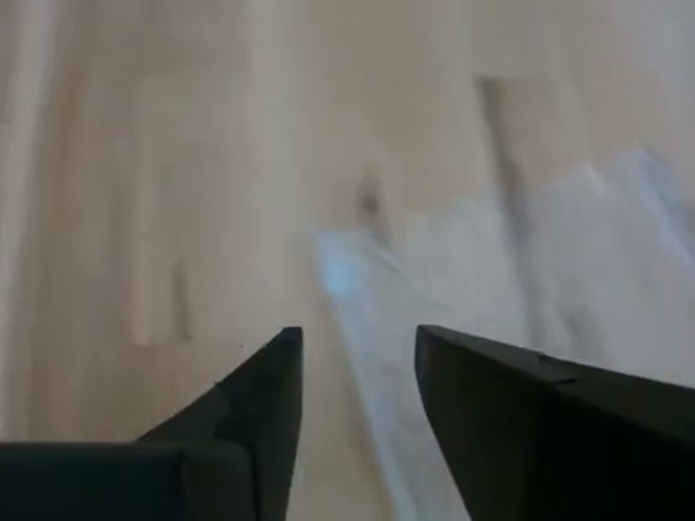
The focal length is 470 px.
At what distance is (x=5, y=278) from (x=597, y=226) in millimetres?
214

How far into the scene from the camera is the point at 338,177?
17.5 cm

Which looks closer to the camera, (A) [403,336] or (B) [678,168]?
(A) [403,336]

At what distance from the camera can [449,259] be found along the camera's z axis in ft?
0.570

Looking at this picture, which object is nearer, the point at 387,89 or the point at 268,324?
the point at 268,324

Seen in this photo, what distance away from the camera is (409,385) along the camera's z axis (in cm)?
15.9

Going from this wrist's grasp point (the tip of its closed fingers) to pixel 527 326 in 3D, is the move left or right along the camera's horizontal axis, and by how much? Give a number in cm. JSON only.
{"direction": "right", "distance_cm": 6.1}

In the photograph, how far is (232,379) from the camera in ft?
0.252

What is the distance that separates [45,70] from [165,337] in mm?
112

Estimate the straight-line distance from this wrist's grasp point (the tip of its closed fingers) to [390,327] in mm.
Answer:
55

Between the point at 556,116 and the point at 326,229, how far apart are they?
110mm

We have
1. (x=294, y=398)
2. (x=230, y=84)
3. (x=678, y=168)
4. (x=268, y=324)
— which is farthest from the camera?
(x=678, y=168)

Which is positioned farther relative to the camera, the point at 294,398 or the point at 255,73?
the point at 255,73

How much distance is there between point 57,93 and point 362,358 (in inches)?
5.80

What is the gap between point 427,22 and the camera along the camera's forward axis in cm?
20.2

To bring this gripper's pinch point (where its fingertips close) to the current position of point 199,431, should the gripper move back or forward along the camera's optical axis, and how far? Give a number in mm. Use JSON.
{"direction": "back", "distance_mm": 49}

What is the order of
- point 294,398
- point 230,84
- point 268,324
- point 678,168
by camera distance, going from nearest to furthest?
point 294,398 → point 268,324 → point 230,84 → point 678,168

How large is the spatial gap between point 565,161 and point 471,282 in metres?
0.068

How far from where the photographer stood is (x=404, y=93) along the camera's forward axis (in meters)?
0.190

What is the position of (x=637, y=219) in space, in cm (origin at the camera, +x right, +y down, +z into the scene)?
(11.4, -1.6, 19.2)

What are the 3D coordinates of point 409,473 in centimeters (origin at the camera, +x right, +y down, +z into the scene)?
(1.9, 6.8, 15.1)

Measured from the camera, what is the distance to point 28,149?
0.518ft

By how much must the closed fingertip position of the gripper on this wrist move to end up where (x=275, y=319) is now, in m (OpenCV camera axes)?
(-0.027, 0.001, 0.047)

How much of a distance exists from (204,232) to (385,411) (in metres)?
0.086

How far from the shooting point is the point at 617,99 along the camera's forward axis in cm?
20.7

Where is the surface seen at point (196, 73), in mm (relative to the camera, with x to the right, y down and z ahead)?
(-59, -72, 177)

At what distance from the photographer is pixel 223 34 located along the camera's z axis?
18.4 cm
